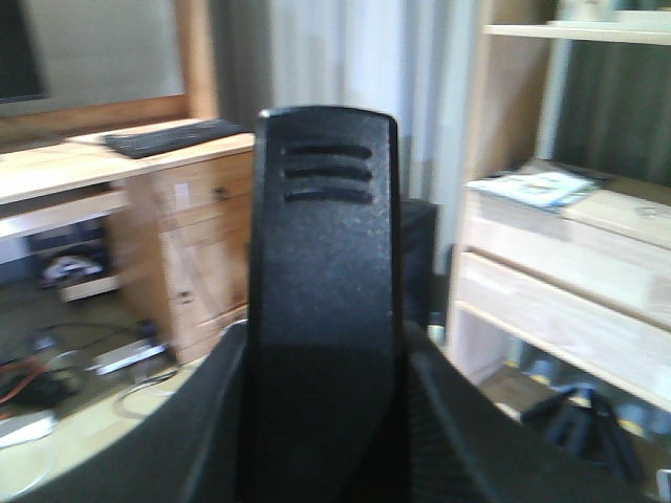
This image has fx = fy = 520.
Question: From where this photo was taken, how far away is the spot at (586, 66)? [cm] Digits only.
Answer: 119.8

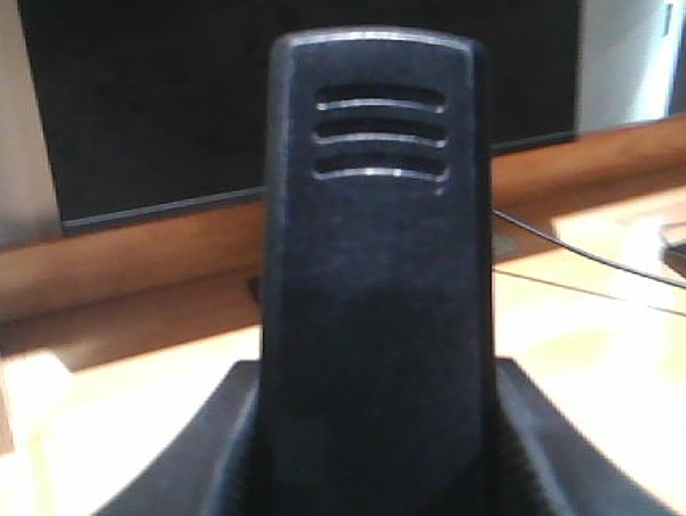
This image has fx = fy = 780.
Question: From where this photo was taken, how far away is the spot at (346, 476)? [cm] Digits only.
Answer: 10.8

